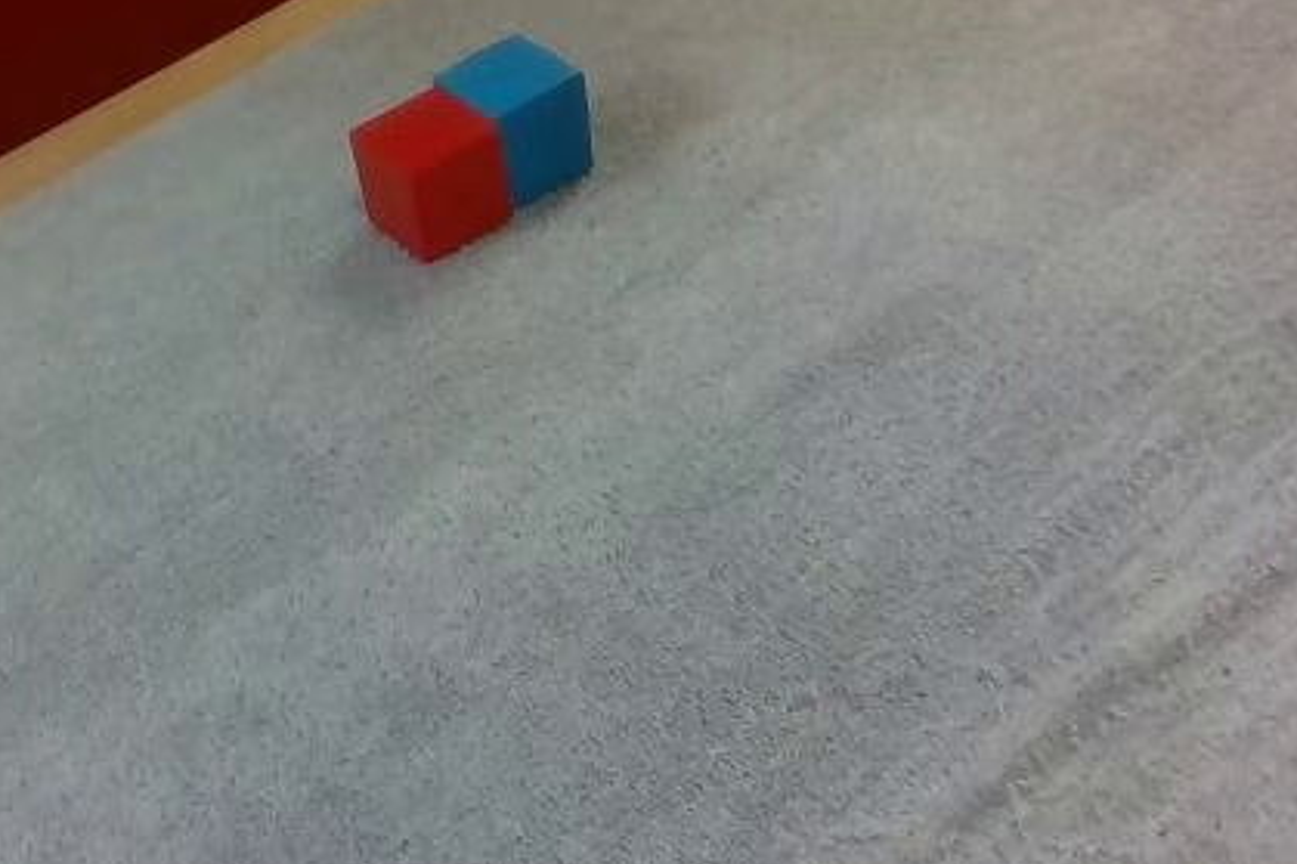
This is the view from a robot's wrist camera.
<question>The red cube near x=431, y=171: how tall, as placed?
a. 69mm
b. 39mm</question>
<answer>b</answer>
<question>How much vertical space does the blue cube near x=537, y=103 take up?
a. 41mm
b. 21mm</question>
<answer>a</answer>
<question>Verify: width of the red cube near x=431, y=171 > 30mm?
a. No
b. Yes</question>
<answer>b</answer>
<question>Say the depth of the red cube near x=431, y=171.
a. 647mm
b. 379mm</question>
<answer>a</answer>
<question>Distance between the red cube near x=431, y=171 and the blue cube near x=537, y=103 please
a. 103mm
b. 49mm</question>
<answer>b</answer>
